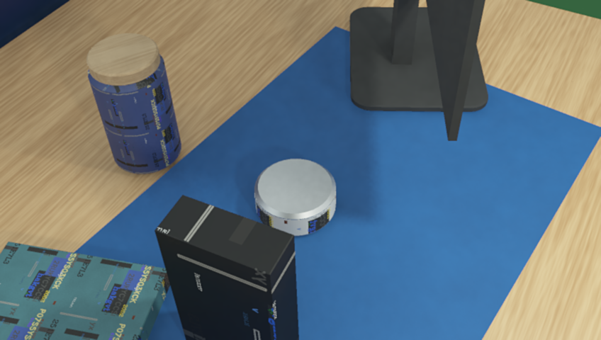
What's the z-distance of the monitor @ (413,71) from the camera?
about 86.0 centimetres

How far away from the viewer does the jar @ (135,102) sit?
about 67.8 centimetres

Camera-to-point at (376,0) range?
about 99.7 centimetres

Need depth of the point at (129,15) from the camera.
about 98.4 centimetres

Give an estimate of the distance between the point at (558,103) and the monitor @ (413,71).
about 18.3 centimetres

Work out how far the can @ (295,196) is from the camera's viewpoint.
about 68.2 centimetres

From where this photo was taken, how far away is the point at (558,103)?
about 82.7 centimetres

